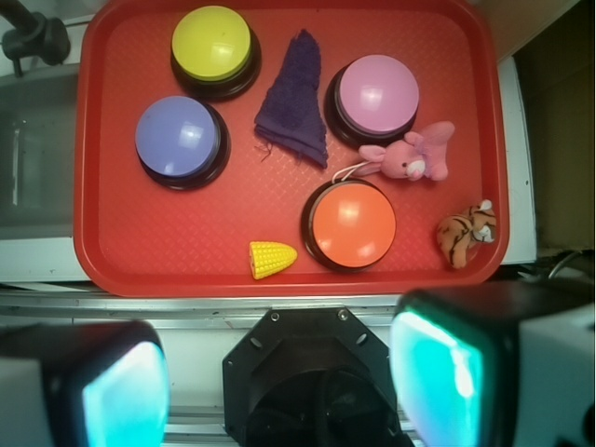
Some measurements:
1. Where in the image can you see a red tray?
(187, 251)
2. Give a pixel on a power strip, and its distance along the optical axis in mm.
I can't see the power strip here.
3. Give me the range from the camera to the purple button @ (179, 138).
The purple button @ (179, 138) sits about 260 millimeters away.
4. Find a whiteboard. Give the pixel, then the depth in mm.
I can't tell, because I don't see any whiteboard.
